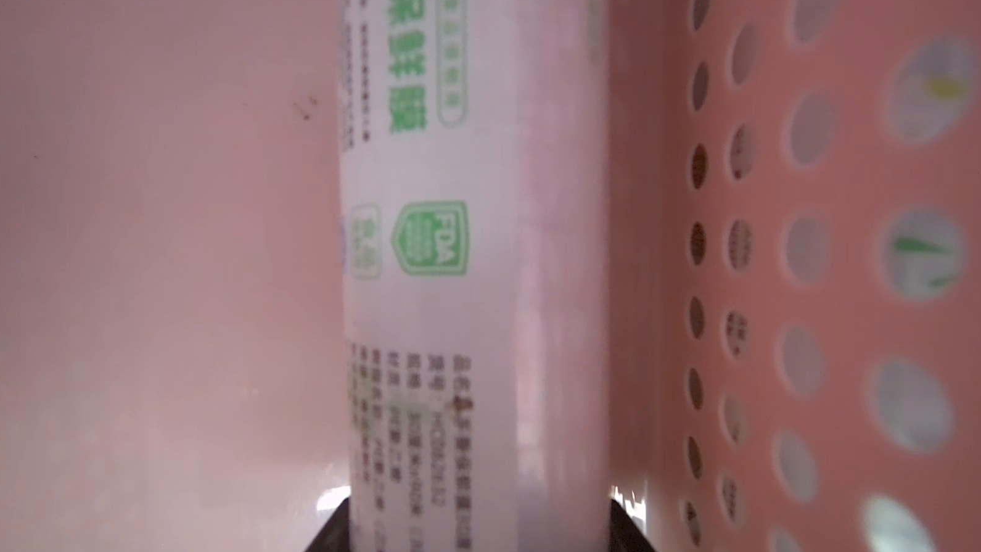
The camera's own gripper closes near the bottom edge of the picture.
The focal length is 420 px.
The white plastic wrap roll seen at column 465, row 57: offset from the fingertips, in the hand frame? Round it. Spell it out.
Left by zero centimetres, then up by nine centimetres, then forward by one centimetre
